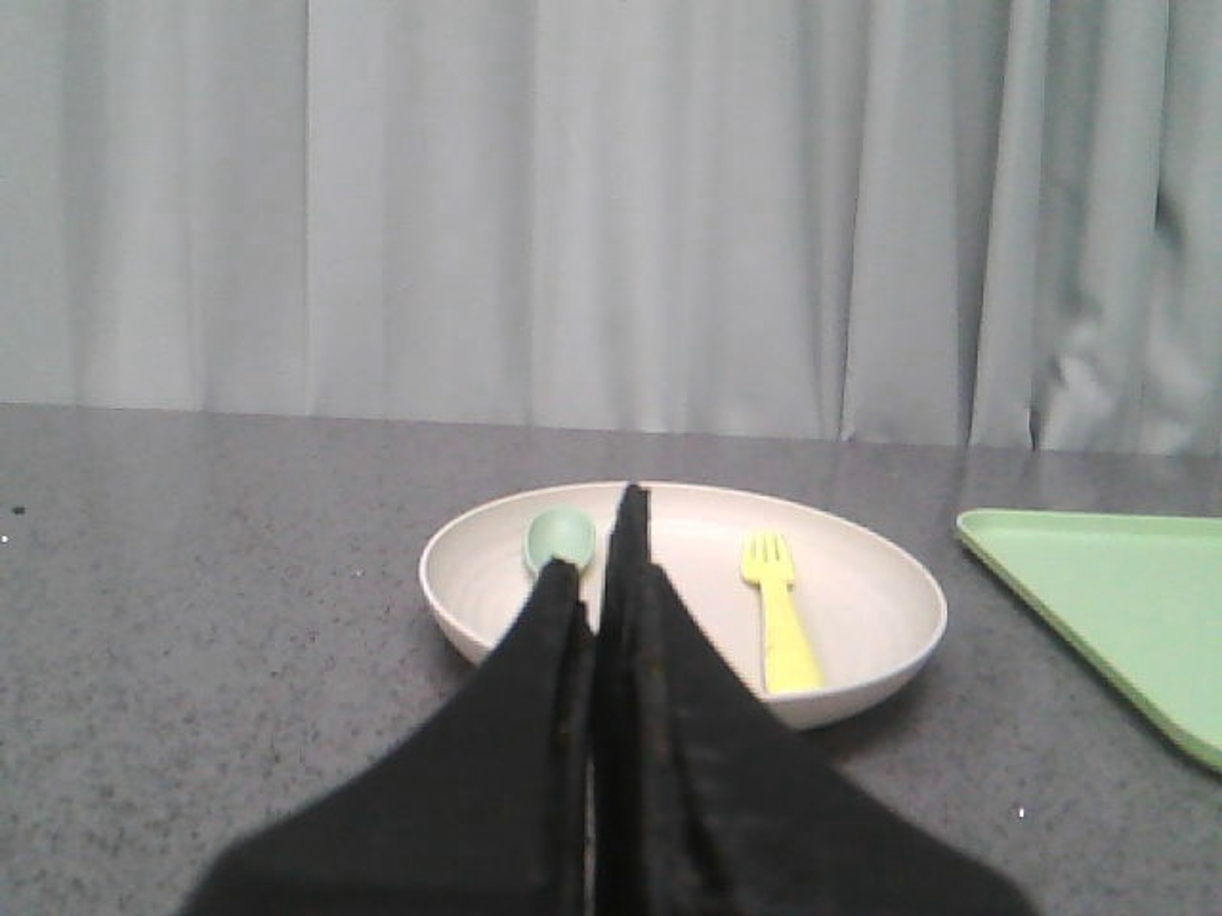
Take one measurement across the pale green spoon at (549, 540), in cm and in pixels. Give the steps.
Real size ≈ 3.5 cm
Edge pixels: (524, 540), (594, 540)
Size in pixels = 594 - 524 = 70 px
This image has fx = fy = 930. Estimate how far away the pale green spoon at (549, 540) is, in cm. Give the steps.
Depth = focal length · real size / size in pixels = 930 · 3.5 / 70 = 46.5 cm
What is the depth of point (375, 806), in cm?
6.5
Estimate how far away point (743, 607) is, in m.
0.431
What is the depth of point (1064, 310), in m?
0.779
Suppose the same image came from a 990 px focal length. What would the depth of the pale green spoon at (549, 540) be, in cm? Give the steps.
Depth = focal length · real size / size in pixels = 990 · 3.5 / 70 = 49.5 cm
